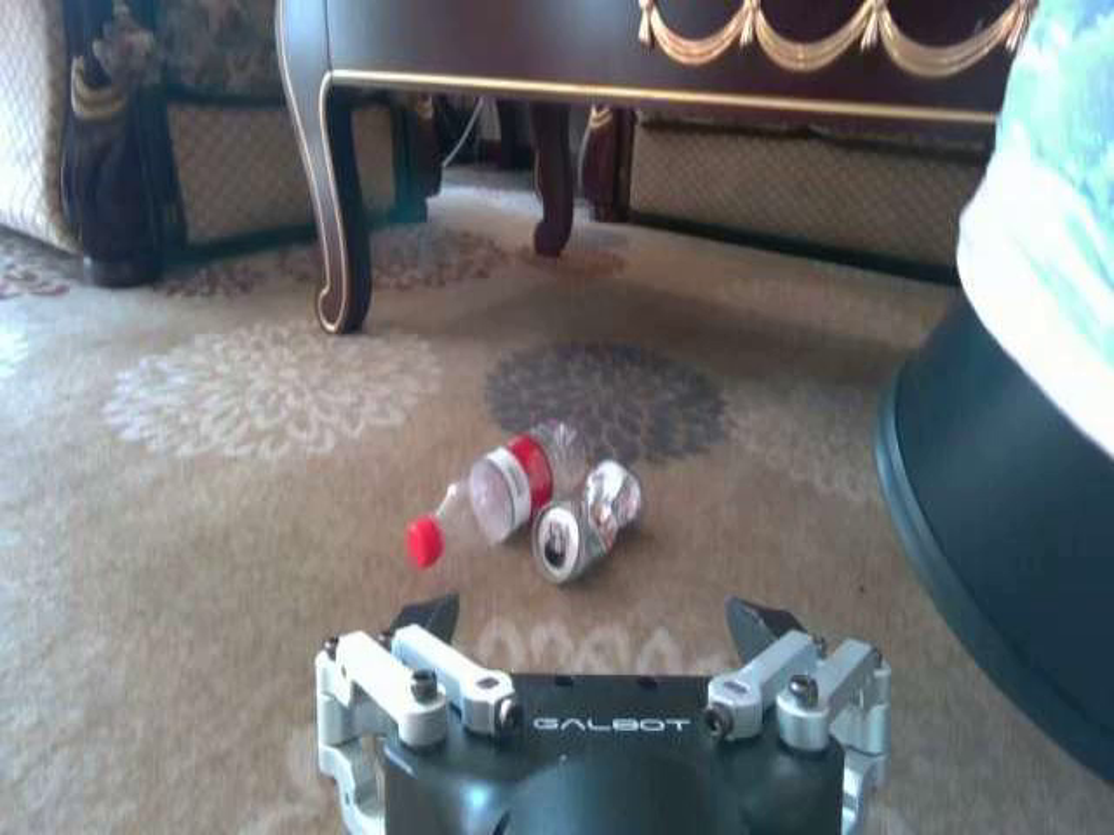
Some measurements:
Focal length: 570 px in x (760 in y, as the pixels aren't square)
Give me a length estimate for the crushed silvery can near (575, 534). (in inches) 4.6
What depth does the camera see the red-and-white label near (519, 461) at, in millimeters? 546
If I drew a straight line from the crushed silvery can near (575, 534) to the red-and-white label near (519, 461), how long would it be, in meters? 0.081
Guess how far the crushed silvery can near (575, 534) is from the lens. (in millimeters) 505
